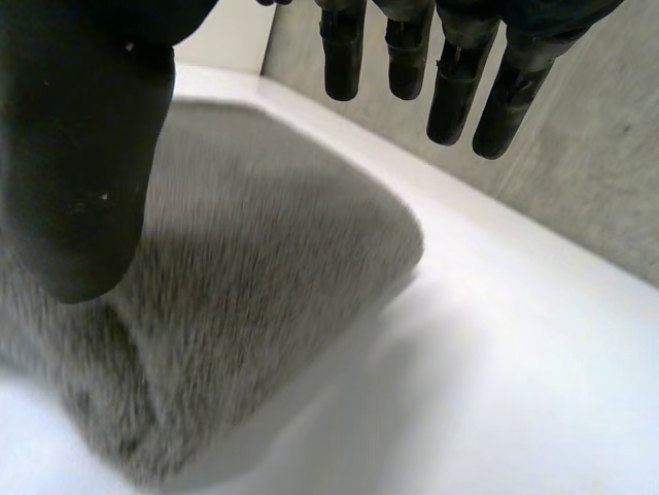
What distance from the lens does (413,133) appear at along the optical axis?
680 millimetres

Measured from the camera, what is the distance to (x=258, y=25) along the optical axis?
0.82 metres

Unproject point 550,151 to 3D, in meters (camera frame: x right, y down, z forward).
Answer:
(0.306, -0.127, 0.550)

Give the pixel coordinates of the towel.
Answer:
(258, 290)

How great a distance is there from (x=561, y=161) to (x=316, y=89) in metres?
0.47

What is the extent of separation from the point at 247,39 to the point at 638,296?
782 millimetres

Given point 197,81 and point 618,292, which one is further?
point 197,81

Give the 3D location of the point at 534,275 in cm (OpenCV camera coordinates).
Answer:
(20.4, 3.1, 39.4)

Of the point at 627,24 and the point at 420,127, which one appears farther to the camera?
the point at 420,127

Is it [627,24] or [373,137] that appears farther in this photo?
[373,137]

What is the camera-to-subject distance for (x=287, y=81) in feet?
2.78

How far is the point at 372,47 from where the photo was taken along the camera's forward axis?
0.70 m

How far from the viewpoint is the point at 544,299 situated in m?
0.35

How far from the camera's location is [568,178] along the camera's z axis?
540 millimetres

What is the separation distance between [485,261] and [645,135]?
29.2 centimetres

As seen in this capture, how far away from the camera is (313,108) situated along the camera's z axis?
2.480ft

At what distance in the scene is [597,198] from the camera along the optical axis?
20.57 inches

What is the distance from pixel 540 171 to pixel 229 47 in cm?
61.2
